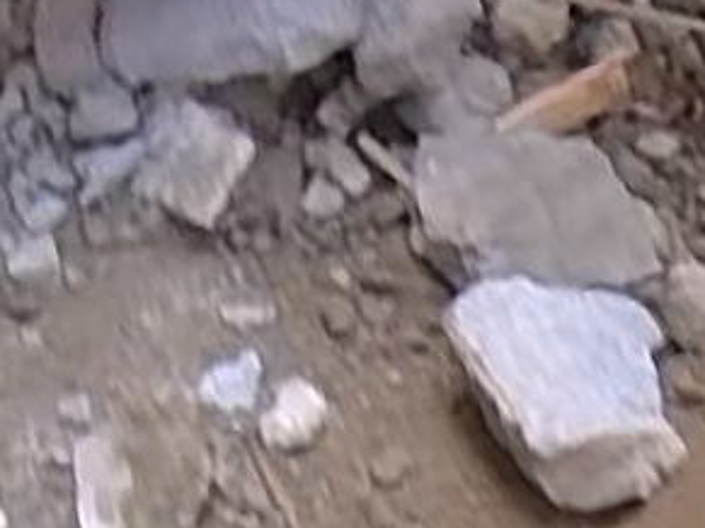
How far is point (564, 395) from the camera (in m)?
0.403
